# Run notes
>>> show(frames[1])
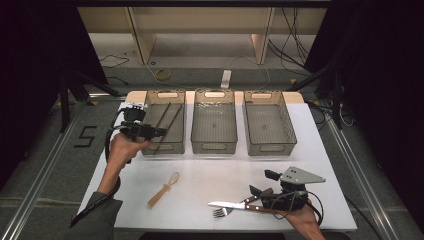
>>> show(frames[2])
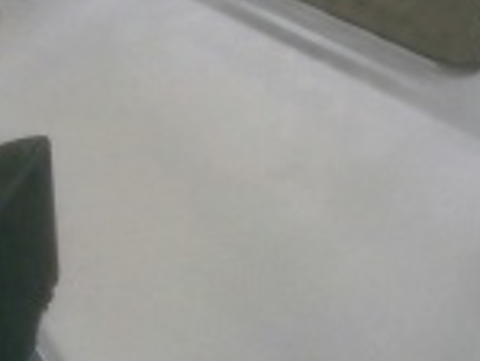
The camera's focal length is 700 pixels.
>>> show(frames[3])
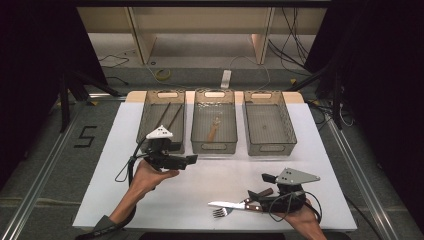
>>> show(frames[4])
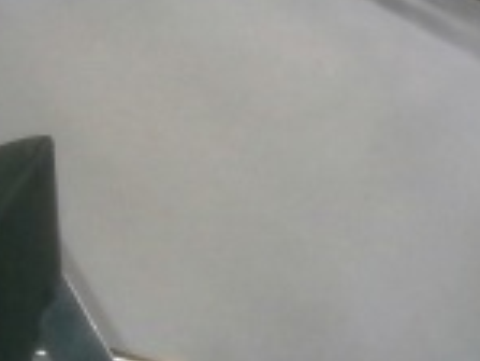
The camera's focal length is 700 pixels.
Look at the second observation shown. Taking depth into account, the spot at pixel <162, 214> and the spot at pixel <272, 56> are 9 cm apart.
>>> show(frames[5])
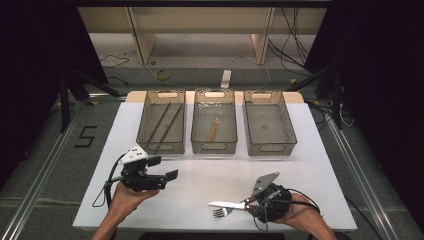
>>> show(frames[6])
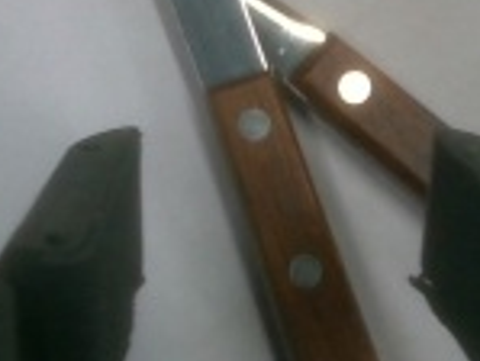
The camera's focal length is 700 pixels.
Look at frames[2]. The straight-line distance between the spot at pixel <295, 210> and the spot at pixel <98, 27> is 14 cm.
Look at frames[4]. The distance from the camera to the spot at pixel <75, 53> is 26 cm.
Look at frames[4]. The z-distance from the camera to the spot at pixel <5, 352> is 8 cm.
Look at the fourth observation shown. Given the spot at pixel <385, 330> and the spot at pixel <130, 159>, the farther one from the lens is the spot at pixel <130, 159>.
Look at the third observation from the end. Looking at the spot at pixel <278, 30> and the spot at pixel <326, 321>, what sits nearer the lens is the spot at pixel <326, 321>.
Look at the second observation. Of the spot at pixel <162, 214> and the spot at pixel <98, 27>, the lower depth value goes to the spot at pixel <162, 214>.
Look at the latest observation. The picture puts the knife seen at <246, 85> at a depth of 13 cm.
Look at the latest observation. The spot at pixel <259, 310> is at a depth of 14 cm.
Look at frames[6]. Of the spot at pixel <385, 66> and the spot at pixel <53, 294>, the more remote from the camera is the spot at pixel <385, 66>.
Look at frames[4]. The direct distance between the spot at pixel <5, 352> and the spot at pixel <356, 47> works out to 19 cm.
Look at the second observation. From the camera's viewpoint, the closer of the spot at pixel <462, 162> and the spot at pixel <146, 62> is the spot at pixel <462, 162>.
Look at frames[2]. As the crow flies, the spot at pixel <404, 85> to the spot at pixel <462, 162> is 4 cm.
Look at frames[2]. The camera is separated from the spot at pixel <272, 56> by 28 cm.
